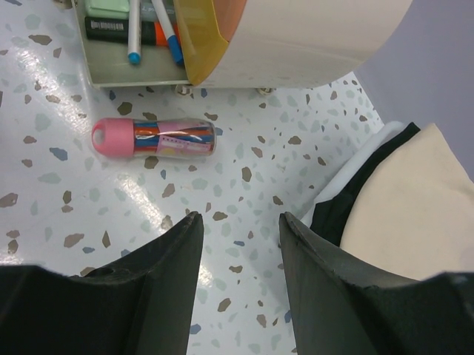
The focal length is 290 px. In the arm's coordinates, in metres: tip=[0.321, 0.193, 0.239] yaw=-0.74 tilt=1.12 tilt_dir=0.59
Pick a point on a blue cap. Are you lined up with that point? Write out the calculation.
Blue cap: at (173, 44)
Going straight down, the gripper lands at: (159, 227)
Gap right in the image ≈ -0.007 m (as if seen from straight overhead; perspective puts the point's pixel right of the landing spot)
Gap up in the image ≈ 0.205 m
Image right, in the arm's axes = (cos(yaw), sin(yaw)) = (cos(-0.74), sin(-0.74)) = (0.738, -0.674)
Image up, in the arm's axes = (-sin(yaw), cos(yaw)) = (0.674, 0.738)
Move = gap right × image right + gap up × image up = -0.007 × (0.738, -0.674) + 0.205 × (0.674, 0.738) = (0.133, 0.156) m
Goal = tip + move = (0.321, 0.193) + (0.133, 0.156) = (0.454, 0.349) m
Distance to move = √(0.133² + 0.156²) = 0.205 m
Lined up (within 0.02 m)? 0.205 ≥ 0.02, so no
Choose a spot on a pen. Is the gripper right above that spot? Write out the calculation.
Pen: at (134, 16)
Going straight down, the gripper lands at: (159, 227)
Gap right in the image ≈ -0.050 m
Gap up in the image ≈ 0.229 m
Image right, in the arm's axes = (cos(yaw), sin(yaw)) = (cos(-0.74), sin(-0.74)) = (0.738, -0.674)
Image up, in the arm's axes = (-sin(yaw), cos(yaw)) = (0.674, 0.738)
Move = gap right × image right + gap up × image up = -0.050 × (0.738, -0.674) + 0.229 × (0.674, 0.738) = (0.117, 0.203) m
Goal = tip + move = (0.321, 0.193) + (0.117, 0.203) = (0.438, 0.396) m
Distance to move = √(0.117² + 0.203²) = 0.234 m
Lined up (within 0.02 m)? 0.234 ≥ 0.02, so no
